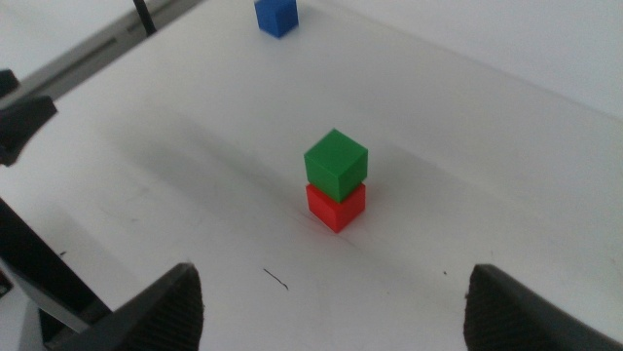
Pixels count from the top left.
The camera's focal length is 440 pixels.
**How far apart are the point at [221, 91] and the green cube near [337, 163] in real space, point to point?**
Around 12.2 inches, point to point.

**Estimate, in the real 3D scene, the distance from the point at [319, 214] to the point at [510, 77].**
Close to 15.4 inches.

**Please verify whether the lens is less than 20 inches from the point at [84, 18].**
no

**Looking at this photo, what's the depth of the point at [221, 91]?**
Maybe 27.2 inches.

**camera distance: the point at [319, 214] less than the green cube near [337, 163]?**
no

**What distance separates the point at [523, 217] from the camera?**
Somewhere near 20.8 inches.

